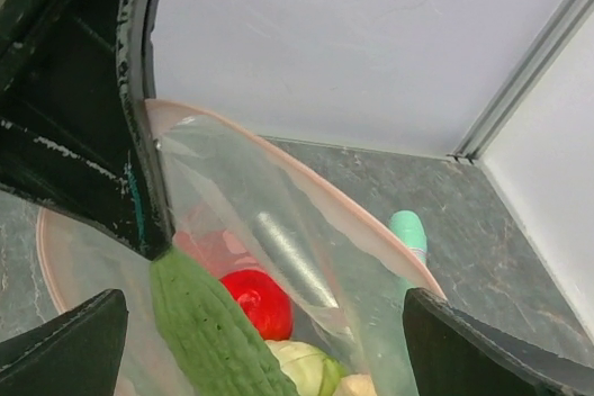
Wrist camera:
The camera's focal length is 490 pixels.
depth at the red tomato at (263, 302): 385 mm
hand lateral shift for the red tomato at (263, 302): left: 3 mm
